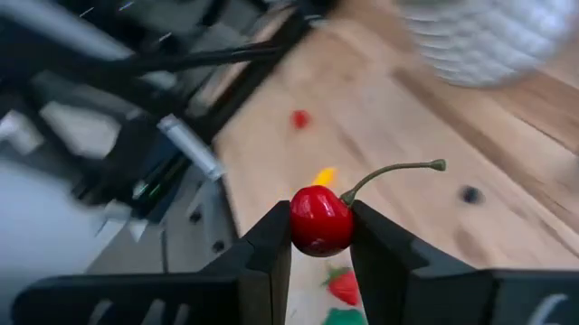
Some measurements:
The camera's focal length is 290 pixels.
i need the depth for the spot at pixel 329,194 9.6 centimeters
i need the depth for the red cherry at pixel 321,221 9.1 centimeters
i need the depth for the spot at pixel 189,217 213.2 centimeters
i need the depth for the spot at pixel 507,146 26.6 centimeters
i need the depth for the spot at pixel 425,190 30.0 centimeters
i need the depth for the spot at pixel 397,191 32.0 centimeters
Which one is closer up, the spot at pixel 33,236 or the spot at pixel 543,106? the spot at pixel 543,106
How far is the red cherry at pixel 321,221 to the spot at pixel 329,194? 1.0 centimeters
